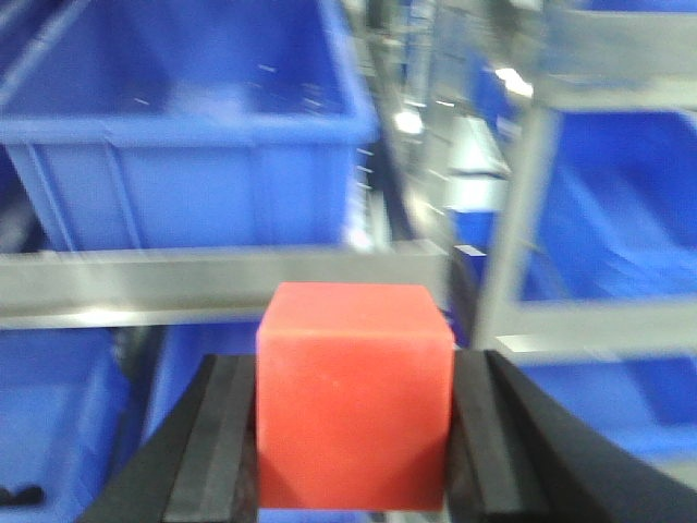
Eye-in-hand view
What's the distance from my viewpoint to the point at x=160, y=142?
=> ~0.494 m
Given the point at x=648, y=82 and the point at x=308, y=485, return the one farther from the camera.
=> the point at x=648, y=82
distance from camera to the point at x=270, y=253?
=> ~0.590 m
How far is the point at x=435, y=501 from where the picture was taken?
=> ~0.106 m
